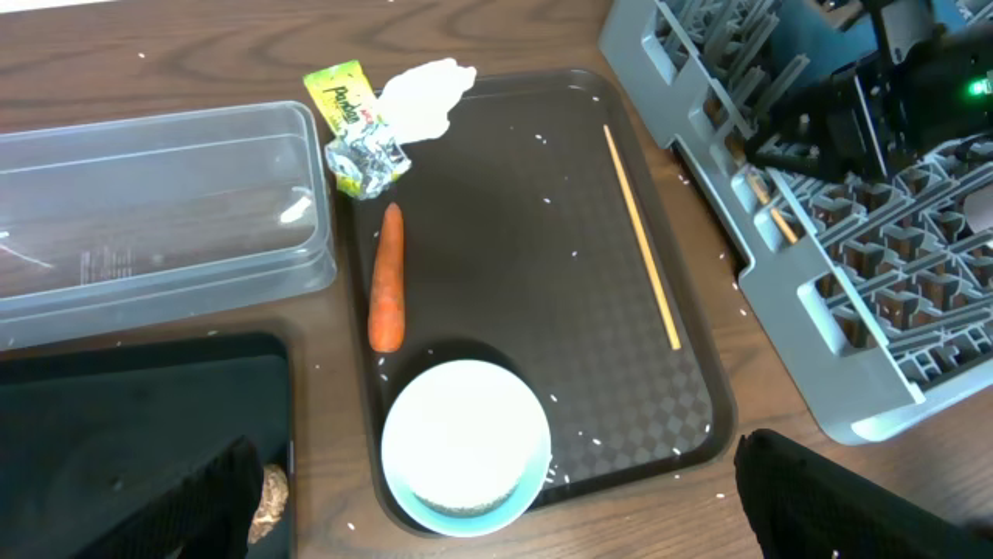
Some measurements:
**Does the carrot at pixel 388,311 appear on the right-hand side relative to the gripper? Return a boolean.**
false

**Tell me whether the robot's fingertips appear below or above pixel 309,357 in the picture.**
below

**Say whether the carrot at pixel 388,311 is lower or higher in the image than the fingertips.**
higher

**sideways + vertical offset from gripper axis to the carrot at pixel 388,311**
left 9.0 cm, down 12.9 cm

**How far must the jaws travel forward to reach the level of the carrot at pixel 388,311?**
28.3 cm

